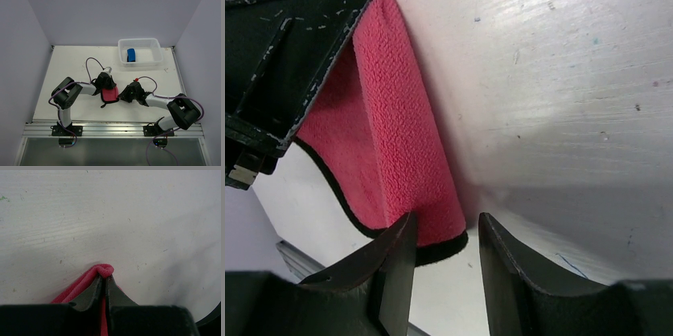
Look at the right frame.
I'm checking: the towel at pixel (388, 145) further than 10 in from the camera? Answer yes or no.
no
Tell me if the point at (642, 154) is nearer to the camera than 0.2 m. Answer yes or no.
yes
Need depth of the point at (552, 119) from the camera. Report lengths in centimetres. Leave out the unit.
12.0
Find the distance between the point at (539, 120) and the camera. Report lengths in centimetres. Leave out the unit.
12.3
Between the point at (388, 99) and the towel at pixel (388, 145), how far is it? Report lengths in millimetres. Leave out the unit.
22
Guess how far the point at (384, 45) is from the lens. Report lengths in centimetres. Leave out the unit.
14.5
